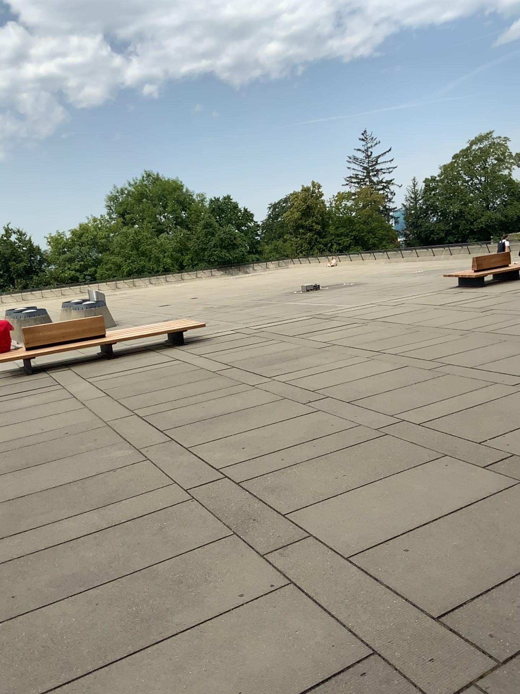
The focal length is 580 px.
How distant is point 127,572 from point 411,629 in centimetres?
182

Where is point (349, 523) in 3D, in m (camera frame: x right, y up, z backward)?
(0.62, -1.25, -4.04)

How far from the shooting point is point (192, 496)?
4.80 m

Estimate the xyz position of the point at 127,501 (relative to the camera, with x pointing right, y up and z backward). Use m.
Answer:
(-1.11, -1.30, -4.78)

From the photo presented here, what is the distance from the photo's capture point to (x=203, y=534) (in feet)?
13.6

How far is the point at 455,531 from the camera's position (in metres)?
3.75

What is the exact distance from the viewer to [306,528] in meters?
4.04

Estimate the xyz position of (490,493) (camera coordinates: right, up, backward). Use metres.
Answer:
(1.69, -1.09, -4.25)

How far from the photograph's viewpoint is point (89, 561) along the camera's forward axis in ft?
12.8

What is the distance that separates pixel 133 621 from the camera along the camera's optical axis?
10.6 feet

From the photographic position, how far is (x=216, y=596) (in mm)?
3369

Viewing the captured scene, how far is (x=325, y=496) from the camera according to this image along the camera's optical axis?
4547mm

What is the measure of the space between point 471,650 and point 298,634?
84 cm

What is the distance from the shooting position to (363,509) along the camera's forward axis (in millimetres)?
4227
